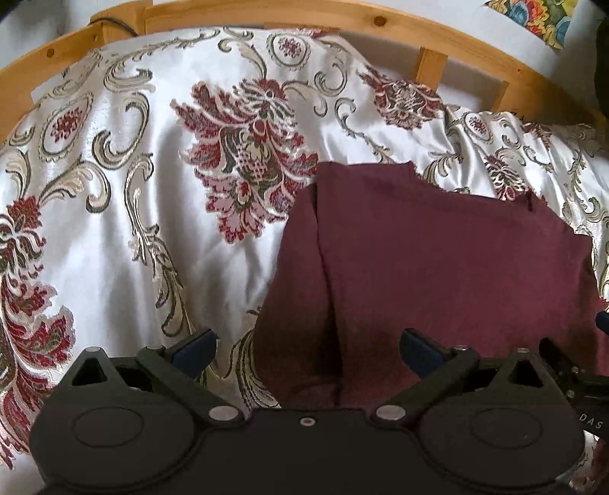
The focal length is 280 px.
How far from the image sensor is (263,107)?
0.268 metres

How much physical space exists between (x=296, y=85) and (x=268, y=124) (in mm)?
91

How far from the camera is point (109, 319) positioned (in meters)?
0.142

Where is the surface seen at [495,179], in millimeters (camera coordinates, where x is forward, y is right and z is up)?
(313, 253, 113)

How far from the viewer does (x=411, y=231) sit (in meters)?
0.267

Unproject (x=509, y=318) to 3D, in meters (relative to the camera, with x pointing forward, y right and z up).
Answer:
(0.230, 0.203, -0.056)

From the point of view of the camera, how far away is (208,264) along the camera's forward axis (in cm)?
19.3

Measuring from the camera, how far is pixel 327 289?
0.215m

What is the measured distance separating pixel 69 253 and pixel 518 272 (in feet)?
1.357

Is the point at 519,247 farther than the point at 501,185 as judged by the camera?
No

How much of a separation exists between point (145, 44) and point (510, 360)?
0.415 metres

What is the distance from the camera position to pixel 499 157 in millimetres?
348

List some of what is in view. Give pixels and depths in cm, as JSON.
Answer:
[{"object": "glossy floral bedspread", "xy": [126, 213], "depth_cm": 16.8}]

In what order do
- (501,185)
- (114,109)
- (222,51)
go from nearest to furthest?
(114,109)
(222,51)
(501,185)

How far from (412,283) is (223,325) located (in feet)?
0.528

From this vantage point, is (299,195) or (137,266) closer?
(137,266)

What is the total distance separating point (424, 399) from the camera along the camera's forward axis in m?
0.064

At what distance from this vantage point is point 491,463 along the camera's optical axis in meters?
0.036
